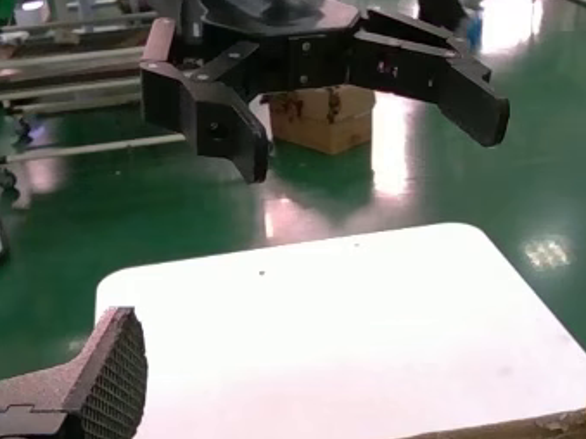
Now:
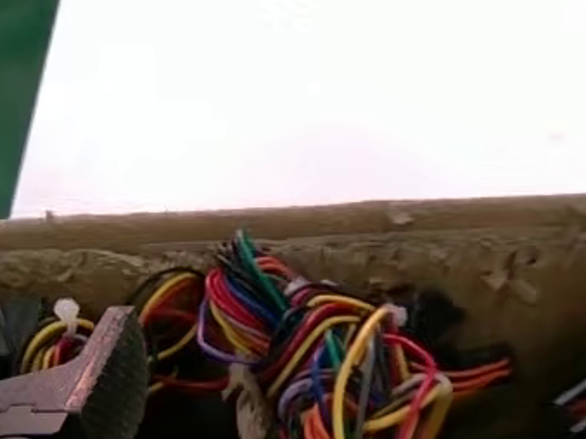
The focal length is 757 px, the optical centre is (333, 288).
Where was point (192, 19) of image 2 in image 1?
[207, 308]
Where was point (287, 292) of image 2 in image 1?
out of view
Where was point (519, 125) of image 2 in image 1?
[475, 366]
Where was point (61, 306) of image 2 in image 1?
out of view
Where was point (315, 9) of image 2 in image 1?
[302, 291]
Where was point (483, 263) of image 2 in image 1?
out of view
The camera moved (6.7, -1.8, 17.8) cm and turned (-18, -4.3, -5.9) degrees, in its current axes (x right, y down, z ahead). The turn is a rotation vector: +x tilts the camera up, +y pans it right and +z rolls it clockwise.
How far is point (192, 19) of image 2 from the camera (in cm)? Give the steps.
Match in image 1: (207, 308)
Lens distortion: small
With the camera's turn undone = (207, 308) rotated by (18, 4.3, 5.9) degrees = (272, 54)
Parallax in x = 272 - 192 = 80 px
Pixels from centre = 272 - 333 = -61 px
Depth = (focal length * move right - pixels from centre * move ahead) / parallax = (757 * 6.7 - (-61) * 17.8) / 80 = (5071.9 - (-1085.8)) / 80 = 6157.7 / 80 = 77.0 cm
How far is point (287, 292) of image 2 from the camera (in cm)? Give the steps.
Match in image 1: out of view, so can't triangulate
Estimated depth ~ 20.9 cm
